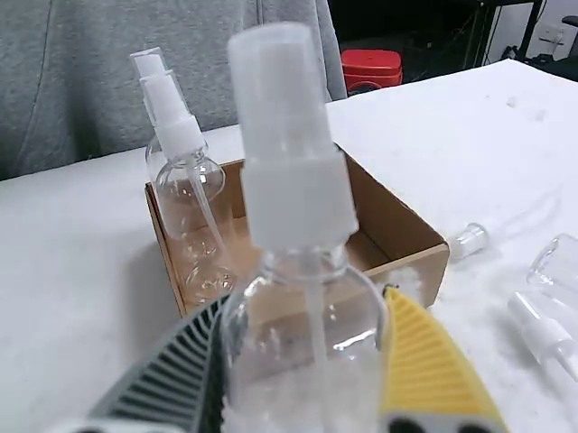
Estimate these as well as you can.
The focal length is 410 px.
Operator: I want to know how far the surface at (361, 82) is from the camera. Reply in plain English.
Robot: Maybe 157.2cm.
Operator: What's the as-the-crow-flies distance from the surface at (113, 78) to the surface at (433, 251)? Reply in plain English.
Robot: They're about 35.4cm apart.
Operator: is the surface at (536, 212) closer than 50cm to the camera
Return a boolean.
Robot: true
